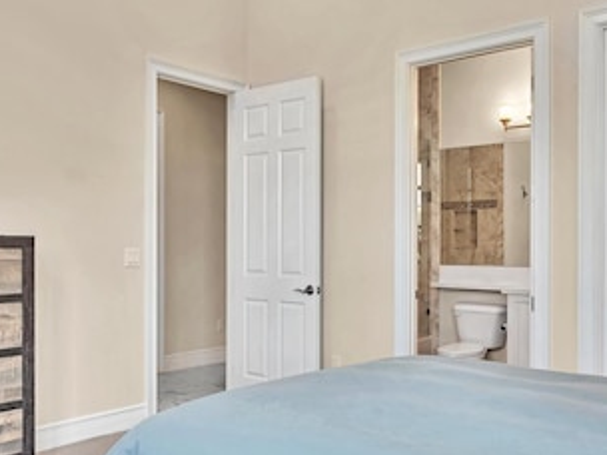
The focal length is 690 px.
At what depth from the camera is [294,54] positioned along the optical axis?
4.79 metres

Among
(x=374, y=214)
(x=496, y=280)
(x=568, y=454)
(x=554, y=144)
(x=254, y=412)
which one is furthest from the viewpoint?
(x=496, y=280)

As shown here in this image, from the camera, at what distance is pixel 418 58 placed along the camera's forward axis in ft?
13.8

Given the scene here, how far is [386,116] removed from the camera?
4308 millimetres

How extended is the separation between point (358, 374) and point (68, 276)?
2.31 metres

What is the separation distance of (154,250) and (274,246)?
32.1 inches

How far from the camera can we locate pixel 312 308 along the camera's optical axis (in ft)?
14.6

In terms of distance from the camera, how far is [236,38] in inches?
197

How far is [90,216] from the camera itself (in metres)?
4.00

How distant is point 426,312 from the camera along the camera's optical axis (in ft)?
18.6

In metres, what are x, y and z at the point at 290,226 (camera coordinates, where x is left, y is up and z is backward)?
(0.09, 0.00, -4.57)

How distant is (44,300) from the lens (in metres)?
3.76

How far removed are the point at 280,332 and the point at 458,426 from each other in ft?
10.3

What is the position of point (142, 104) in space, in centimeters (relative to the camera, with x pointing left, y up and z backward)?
(100, 75, -431)

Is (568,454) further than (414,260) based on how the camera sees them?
No

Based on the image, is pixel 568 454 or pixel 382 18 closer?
pixel 568 454

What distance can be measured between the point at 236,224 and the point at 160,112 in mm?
1894

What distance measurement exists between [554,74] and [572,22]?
0.86ft

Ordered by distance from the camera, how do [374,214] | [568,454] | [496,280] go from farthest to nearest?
[496,280] → [374,214] → [568,454]

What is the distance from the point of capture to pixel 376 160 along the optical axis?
14.3ft

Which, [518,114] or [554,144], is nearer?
[554,144]

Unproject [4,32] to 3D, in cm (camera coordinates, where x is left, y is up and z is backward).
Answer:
(157, 101, -366)

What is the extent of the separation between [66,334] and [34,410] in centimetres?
58
